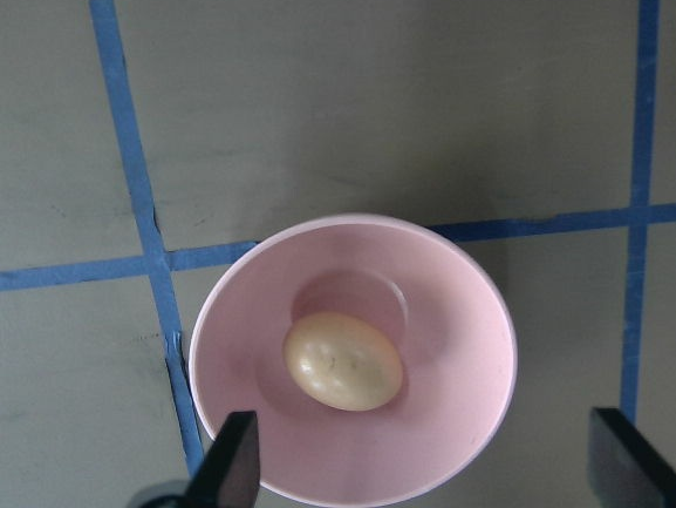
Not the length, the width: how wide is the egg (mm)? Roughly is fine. Probably around 41 mm.
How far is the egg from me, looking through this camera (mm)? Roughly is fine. 246 mm from the camera.
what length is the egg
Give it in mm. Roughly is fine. Probably 58 mm.
